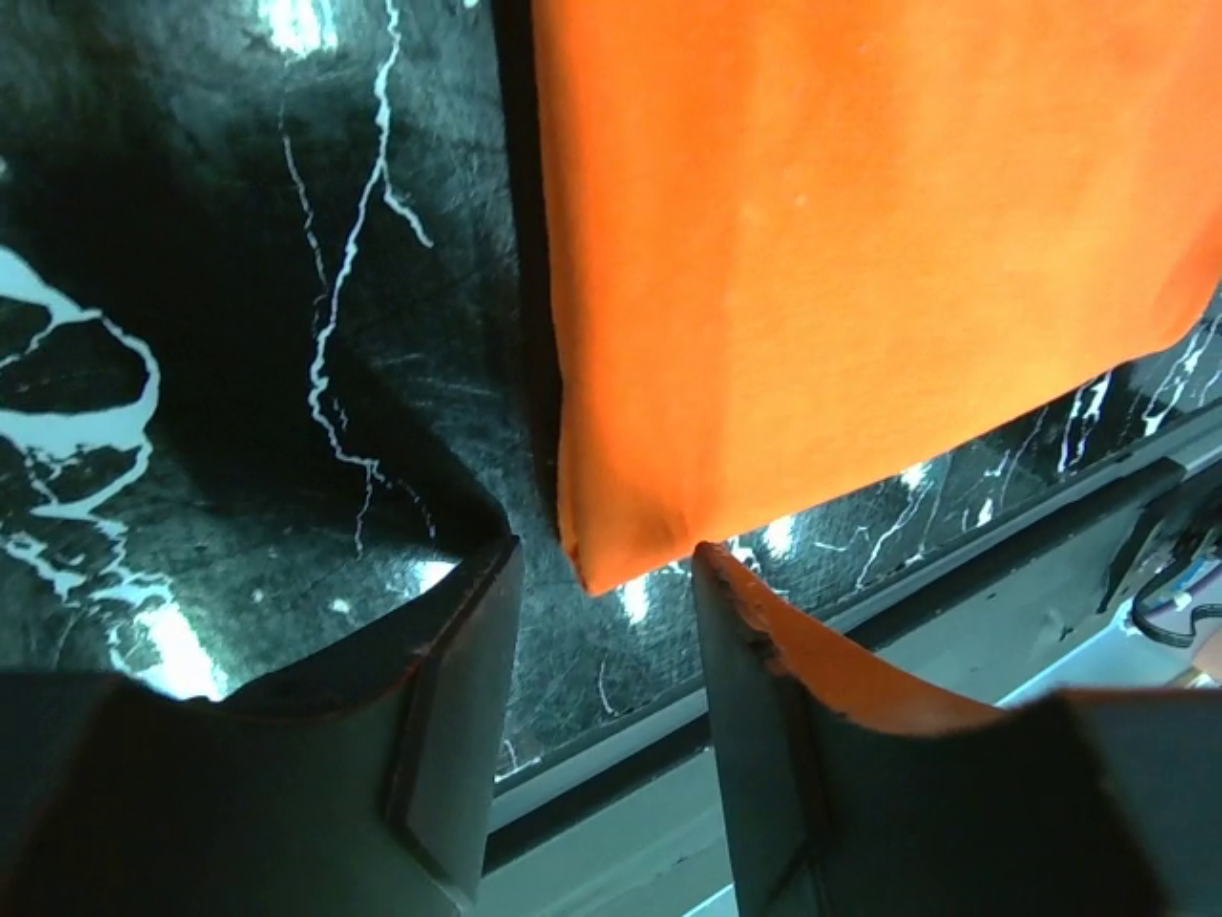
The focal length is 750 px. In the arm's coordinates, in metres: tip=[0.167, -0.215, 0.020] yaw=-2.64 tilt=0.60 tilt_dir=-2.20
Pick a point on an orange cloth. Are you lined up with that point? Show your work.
Orange cloth: at (854, 230)
Where the gripper would land if lowered vertically: (604, 562)
Error right in the picture ≈ 0.048 m
Error up in the picture ≈ 0.060 m
Picture right, in the arm's axes = (cos(yaw), sin(yaw)) = (cos(-2.64), sin(-2.64)) = (-0.877, -0.481)
Picture up, in the arm's axes = (-sin(yaw), cos(yaw)) = (0.481, -0.877)
Move = error right × picture right + error up × picture up = 0.048 × (-0.877, -0.481) + 0.060 × (0.481, -0.877) = (-0.013, -0.076) m
New position = tip + move = (0.167, -0.215) + (-0.013, -0.076) = (0.154, -0.291) m
Length of the move = √((-0.013)² + (-0.076)²) = 0.077 m
Lined up (within 0.02 m)? 0.077 ≥ 0.02, so no
